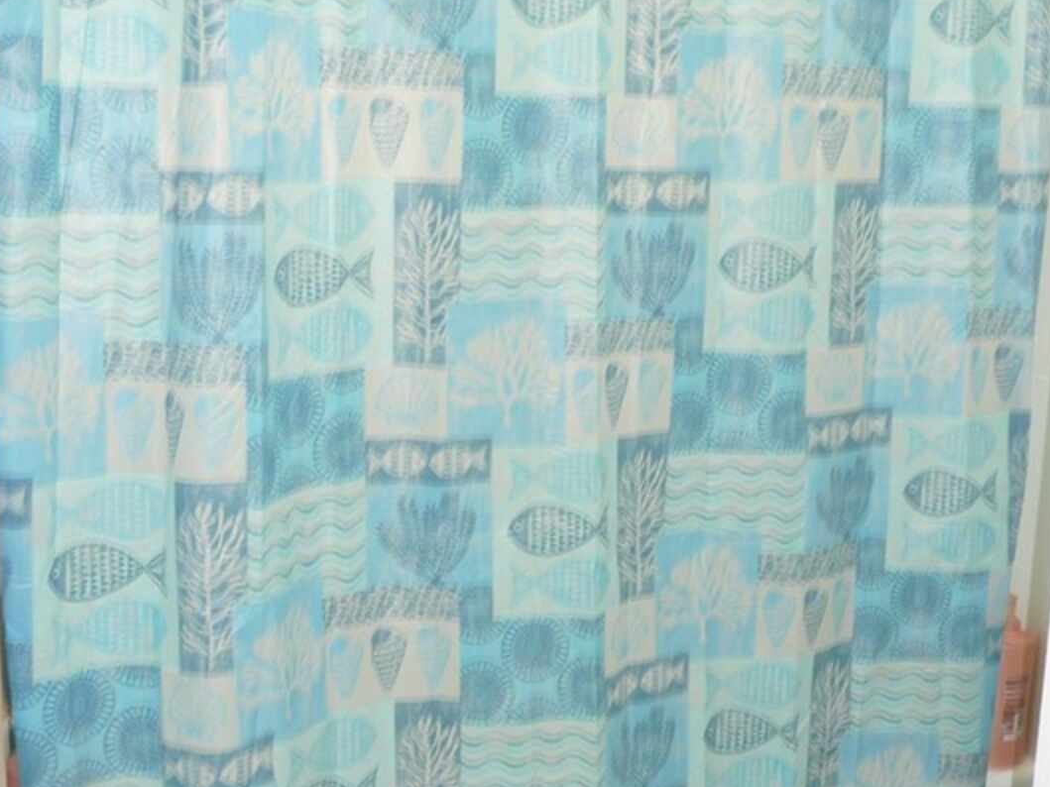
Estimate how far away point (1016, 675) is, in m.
2.135
